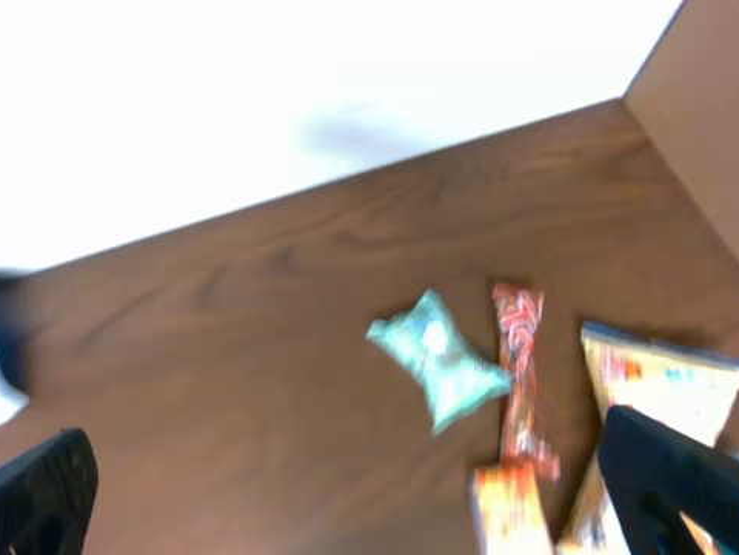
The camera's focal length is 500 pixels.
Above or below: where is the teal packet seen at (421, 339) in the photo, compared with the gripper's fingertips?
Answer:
Above
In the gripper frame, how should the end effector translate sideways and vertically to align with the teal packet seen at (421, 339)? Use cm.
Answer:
8.1 centimetres right, then 17.9 centimetres down
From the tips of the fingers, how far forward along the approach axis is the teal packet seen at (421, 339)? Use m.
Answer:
Approximately 0.331 metres
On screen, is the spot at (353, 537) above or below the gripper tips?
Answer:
Below
